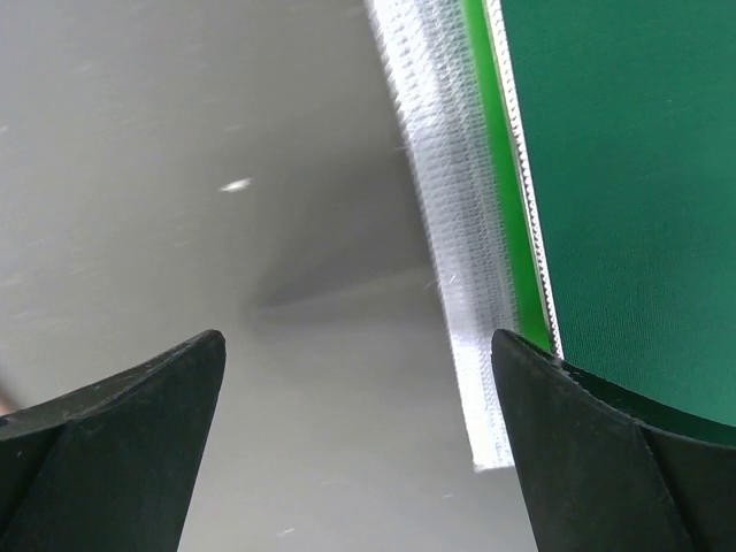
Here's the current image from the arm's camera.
**Work out how far point 477,439 is from the camera's viewpoint. Report lengths in cm. Reply in plain English.**
Estimated at 18.7 centimetres.

**Please tell me whether point 20,474 or point 613,344 is farther from the camera. Reply in plain English.**
Point 613,344 lies farther out.

**Looking at this photo, what's the depth of point 58,406 in cm? Reply in plain English.**
About 8.4 centimetres.

**is point 92,480 further away than 10 centimetres from cam
Return a boolean.**
false

**What's the z-distance of point 286,105 from the camera in cm? Reply in plain English.**
About 12.0 centimetres from the camera.

**How much distance lies between point 613,344 and point 20,474, point to point in cm? Reply in plain English.**
It comes to 16.0 centimetres.

